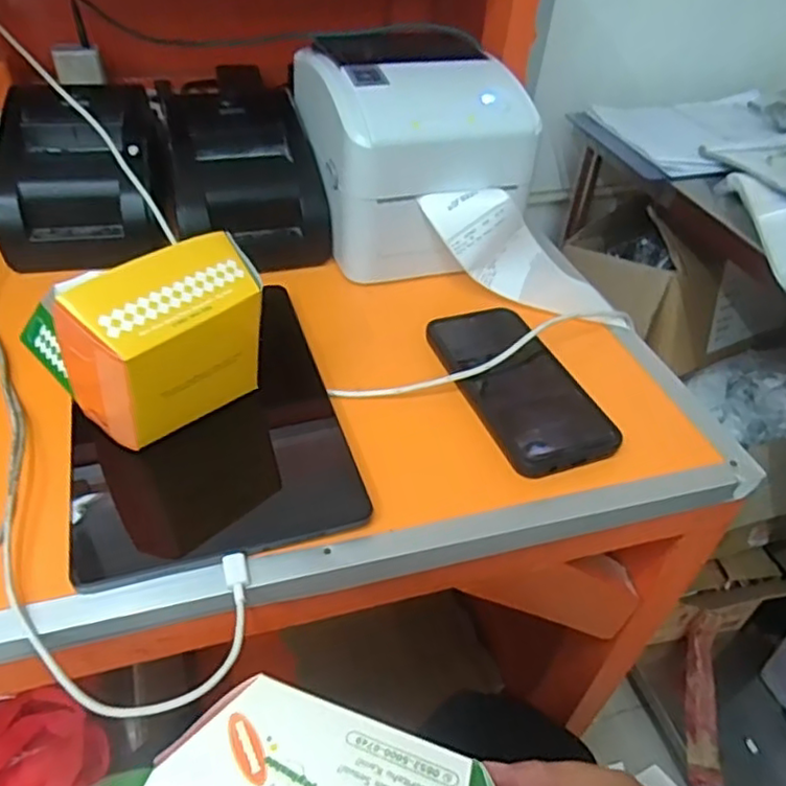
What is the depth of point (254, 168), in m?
0.550
